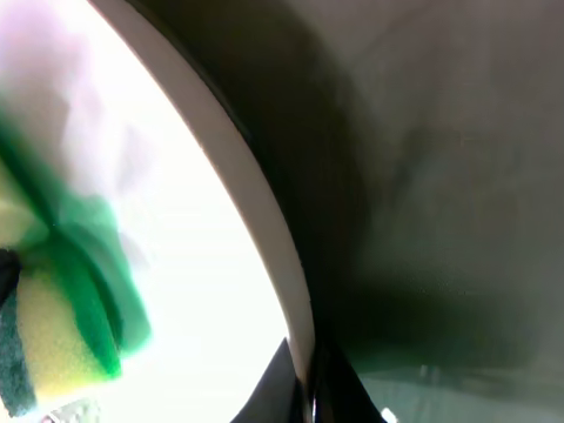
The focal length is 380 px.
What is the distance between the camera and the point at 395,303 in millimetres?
80

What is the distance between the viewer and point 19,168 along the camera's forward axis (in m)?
0.137

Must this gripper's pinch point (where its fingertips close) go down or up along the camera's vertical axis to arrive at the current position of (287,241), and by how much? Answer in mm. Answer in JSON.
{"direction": "up", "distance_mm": 28}

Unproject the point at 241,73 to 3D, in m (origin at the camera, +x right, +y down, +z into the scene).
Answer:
(-0.008, -0.028, 0.078)

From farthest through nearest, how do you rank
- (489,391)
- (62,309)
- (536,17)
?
1. (62,309)
2. (489,391)
3. (536,17)

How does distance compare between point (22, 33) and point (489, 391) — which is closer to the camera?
point (489, 391)

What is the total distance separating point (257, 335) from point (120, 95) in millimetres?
71

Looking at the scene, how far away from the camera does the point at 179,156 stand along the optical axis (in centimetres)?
9.3

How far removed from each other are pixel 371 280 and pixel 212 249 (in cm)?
4.3

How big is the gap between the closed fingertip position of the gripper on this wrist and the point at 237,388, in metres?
0.039

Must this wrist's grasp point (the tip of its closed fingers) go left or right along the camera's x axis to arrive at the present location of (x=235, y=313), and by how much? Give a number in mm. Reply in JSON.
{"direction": "left", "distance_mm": 20}

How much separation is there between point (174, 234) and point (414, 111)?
72 mm

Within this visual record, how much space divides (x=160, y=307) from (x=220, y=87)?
77 millimetres

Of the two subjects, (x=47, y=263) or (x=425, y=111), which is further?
(x=47, y=263)

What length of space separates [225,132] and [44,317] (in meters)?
0.112

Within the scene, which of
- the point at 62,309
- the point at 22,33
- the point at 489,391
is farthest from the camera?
the point at 62,309

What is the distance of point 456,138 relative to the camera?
0.060 m

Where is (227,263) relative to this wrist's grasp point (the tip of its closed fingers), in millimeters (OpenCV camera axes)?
(-21, -21, 5)

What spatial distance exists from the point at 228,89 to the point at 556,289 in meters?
0.073

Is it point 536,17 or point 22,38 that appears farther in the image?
point 22,38

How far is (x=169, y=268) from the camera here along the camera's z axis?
11.5cm

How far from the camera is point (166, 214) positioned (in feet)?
0.345

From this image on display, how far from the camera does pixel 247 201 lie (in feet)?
0.248

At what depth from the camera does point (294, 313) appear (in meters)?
0.077

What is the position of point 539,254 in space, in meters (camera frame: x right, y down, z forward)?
(0.043, 0.007, 0.060)

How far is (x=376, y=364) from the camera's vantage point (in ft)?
0.296

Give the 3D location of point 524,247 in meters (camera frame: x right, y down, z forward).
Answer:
(0.041, 0.006, 0.061)
